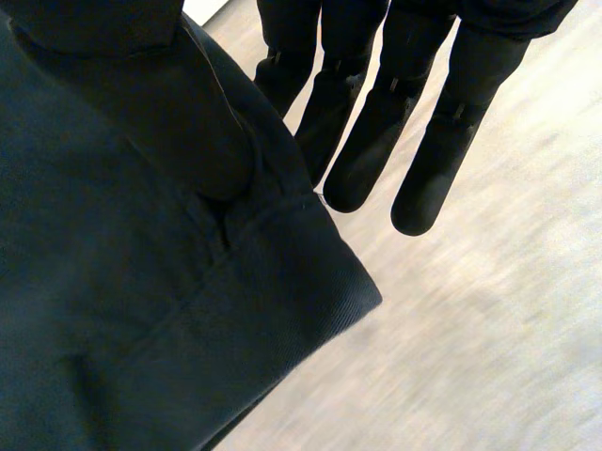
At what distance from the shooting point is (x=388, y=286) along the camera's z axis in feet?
2.11

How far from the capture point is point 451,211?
0.64 meters

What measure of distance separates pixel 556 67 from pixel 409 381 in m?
0.57

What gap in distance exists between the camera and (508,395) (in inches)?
22.28

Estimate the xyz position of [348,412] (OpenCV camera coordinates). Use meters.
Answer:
(0.084, 0.313, 0.608)

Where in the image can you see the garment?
[141,318]

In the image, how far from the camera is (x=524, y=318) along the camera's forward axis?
1.917 ft

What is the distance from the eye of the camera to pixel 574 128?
23.43 inches

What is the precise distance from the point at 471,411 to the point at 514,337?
13.4 centimetres

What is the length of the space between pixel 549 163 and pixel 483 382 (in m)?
0.37

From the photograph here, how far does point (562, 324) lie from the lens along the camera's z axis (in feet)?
1.87

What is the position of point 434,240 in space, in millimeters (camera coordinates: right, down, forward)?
(238, 31, 647)

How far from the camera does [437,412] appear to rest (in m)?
0.58

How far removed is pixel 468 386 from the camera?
0.58 metres

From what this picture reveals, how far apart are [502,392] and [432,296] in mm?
175
